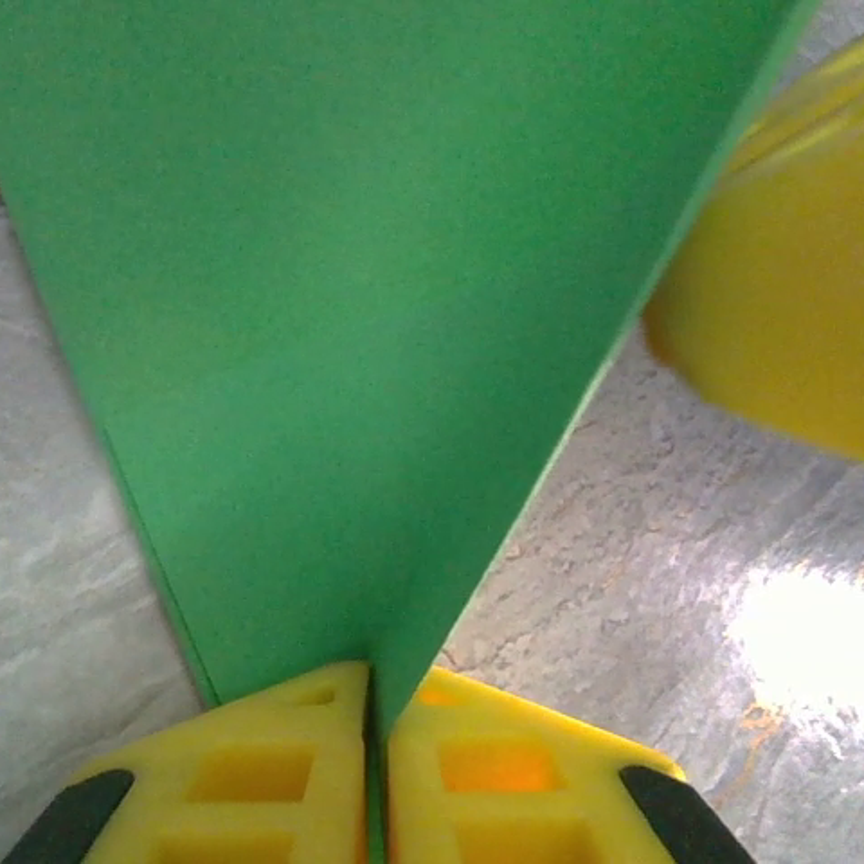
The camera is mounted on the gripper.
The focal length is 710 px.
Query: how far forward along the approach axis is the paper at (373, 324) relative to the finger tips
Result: ~1.9 centimeters
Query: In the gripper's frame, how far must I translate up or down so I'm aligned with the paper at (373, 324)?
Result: 4.5 centimeters up
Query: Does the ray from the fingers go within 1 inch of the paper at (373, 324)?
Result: no
